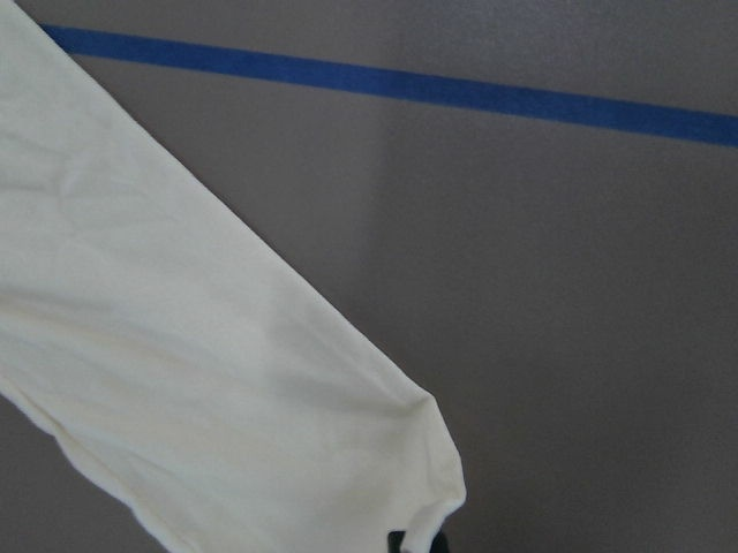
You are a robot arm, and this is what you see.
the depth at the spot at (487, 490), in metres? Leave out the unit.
0.188
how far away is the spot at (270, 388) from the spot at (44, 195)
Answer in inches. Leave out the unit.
4.7
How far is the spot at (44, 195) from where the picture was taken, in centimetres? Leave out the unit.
21.2
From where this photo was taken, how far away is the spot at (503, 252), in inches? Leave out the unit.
7.4
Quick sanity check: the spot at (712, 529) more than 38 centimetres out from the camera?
No
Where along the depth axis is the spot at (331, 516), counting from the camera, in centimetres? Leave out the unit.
19.4
